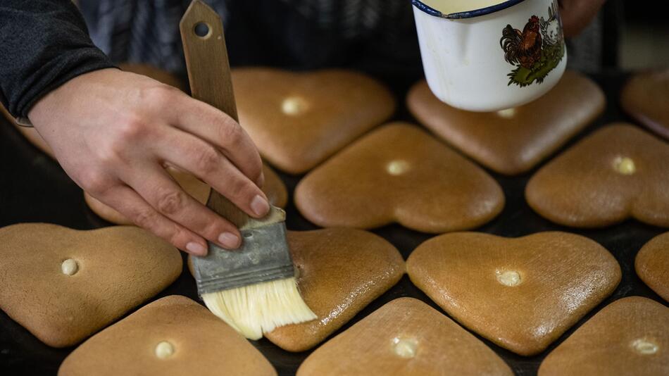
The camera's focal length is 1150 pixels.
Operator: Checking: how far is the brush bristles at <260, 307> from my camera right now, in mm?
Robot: 698
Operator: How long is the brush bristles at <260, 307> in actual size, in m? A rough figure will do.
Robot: 0.06
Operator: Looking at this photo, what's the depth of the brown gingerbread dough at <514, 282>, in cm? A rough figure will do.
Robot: 71
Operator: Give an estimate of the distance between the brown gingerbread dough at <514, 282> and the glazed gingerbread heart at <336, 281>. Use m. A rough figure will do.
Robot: 0.11
